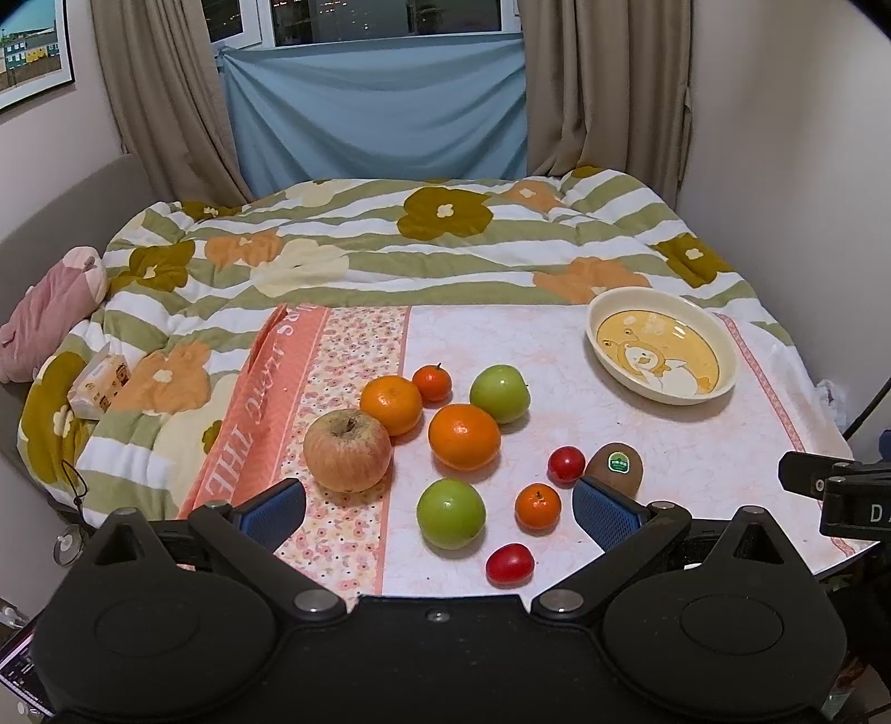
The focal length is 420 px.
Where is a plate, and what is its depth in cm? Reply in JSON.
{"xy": [669, 350], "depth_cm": 45.0}
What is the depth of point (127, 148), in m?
1.080
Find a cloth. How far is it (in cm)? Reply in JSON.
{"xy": [607, 66], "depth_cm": 96.5}
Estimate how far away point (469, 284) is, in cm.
86.9
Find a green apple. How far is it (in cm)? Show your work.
Location: (450, 511)
Endpoints: (425, 489), (474, 538)
Apparent size = √((474 - 425)² + (538 - 489)²) = 69 px
True size ≈ 5.1 cm
Distance = focal length × true size / apparent size = 420 × 5.1 / 69 = 31.0 cm
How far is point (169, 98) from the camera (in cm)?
99.3
